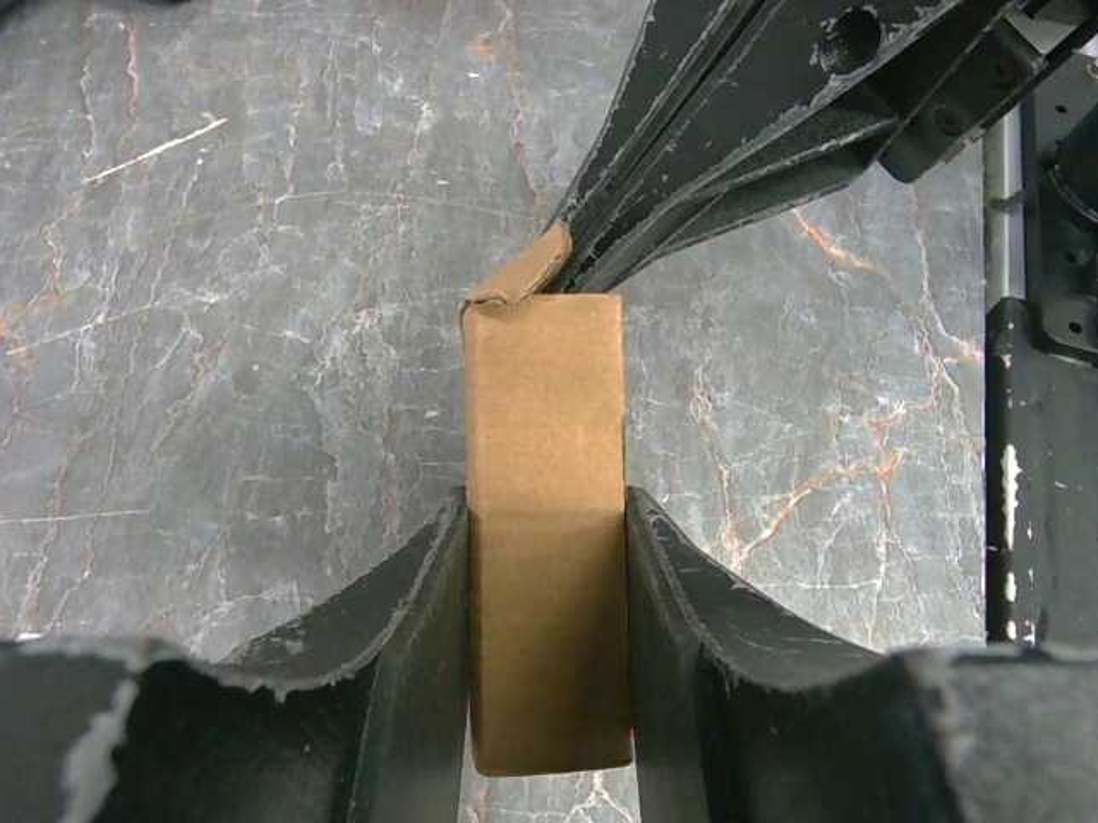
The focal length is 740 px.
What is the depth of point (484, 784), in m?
0.241
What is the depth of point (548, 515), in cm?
12.7
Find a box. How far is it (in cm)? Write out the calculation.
Pixel: (542, 515)
Edge pixels: (541, 237), (552, 772)
Apparent size = sqrt((552 - 541)**2 + (772 - 237)**2) = 535 px
Actual size ~ 9.4 cm
Depth = focal length * actual size / apparent size = 740 * 9.4 / 535 = 13.0 cm
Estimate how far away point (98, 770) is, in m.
0.033
